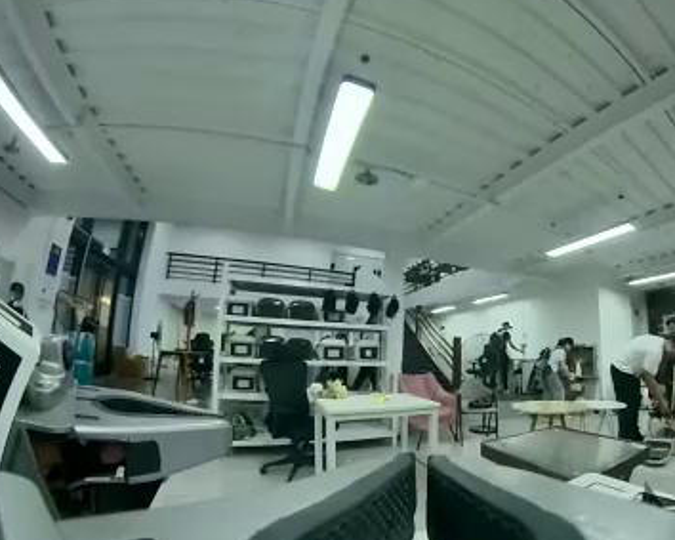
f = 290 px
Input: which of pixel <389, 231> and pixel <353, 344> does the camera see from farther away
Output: pixel <389, 231>
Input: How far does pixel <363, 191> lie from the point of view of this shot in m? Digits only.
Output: 3.38
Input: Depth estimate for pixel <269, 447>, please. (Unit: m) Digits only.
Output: 2.99
